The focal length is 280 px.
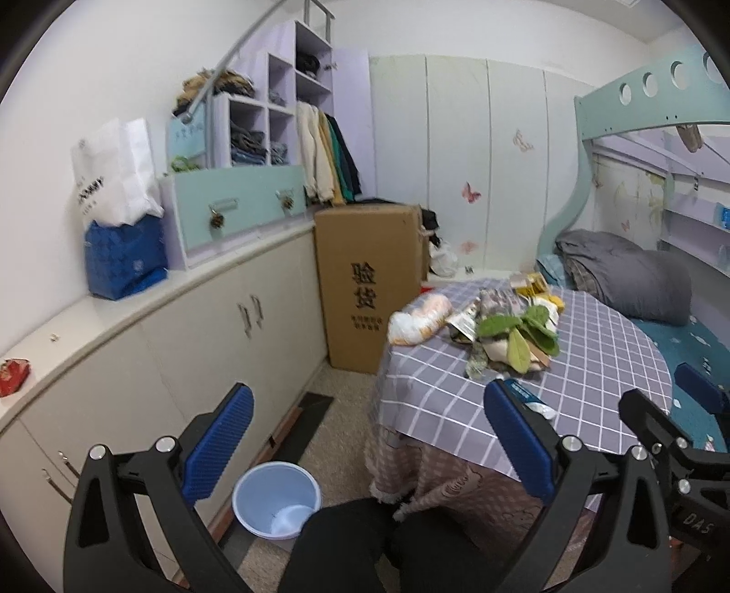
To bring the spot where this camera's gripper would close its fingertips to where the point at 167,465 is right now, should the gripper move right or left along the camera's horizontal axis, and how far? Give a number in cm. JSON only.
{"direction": "left", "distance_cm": 5.6}

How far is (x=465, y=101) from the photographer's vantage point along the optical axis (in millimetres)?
1335

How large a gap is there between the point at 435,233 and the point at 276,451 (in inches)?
60.41

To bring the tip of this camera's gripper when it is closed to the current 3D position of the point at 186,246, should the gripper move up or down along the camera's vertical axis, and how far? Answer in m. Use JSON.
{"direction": "up", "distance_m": 0.205}

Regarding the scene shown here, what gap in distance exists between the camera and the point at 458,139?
146.2 centimetres

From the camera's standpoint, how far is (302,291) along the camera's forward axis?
1.198 m

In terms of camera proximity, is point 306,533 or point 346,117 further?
point 346,117

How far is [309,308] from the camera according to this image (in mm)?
1273

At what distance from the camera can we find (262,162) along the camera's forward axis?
96.8cm

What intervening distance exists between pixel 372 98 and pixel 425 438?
1.885m

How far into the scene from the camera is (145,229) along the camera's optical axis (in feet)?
1.835

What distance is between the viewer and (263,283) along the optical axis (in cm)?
92.2

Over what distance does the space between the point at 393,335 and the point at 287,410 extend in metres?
0.885

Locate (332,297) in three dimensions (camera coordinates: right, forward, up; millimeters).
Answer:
(-160, 1324, 35)

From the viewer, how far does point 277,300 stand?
1020 millimetres

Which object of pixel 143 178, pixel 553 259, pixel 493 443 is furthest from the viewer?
pixel 553 259

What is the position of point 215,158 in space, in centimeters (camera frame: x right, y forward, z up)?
(-52.6, 77.8, 50.6)

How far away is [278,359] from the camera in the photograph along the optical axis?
105.1cm

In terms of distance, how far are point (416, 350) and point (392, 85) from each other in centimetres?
176.6

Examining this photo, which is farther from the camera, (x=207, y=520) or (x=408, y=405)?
(x=207, y=520)

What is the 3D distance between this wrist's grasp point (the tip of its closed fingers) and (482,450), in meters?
0.213

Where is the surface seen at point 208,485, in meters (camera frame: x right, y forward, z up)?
(-0.051, 0.066, -0.059)

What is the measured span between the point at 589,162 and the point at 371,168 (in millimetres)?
1472

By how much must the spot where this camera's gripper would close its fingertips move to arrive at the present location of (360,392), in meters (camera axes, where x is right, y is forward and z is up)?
(-0.031, 1.189, -0.393)

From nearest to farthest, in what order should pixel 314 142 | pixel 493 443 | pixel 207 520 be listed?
pixel 493 443, pixel 207 520, pixel 314 142

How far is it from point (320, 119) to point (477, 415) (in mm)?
1476

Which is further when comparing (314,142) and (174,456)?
(314,142)
